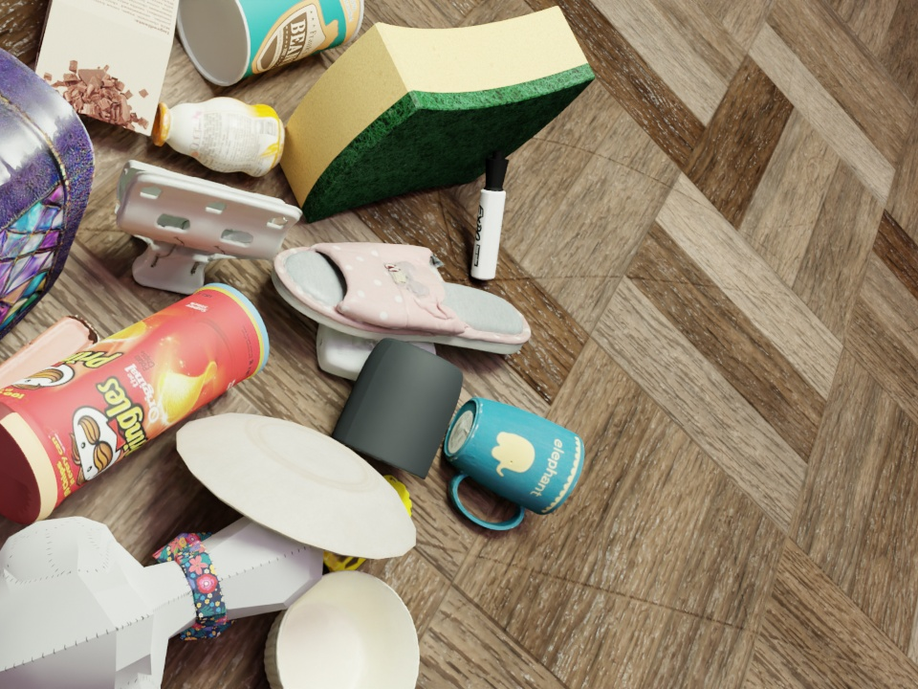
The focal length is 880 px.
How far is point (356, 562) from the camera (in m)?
0.707
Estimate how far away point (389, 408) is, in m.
0.700
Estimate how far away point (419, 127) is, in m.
0.763
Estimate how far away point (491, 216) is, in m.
0.856
